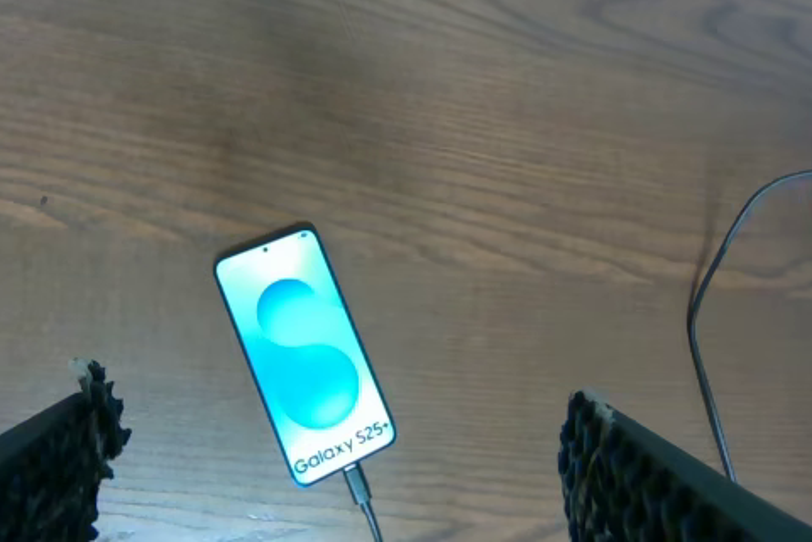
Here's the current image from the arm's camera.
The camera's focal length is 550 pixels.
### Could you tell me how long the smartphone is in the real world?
16.1 cm.

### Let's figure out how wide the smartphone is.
7.4 cm, roughly.

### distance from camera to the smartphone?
Close to 36.5 cm.

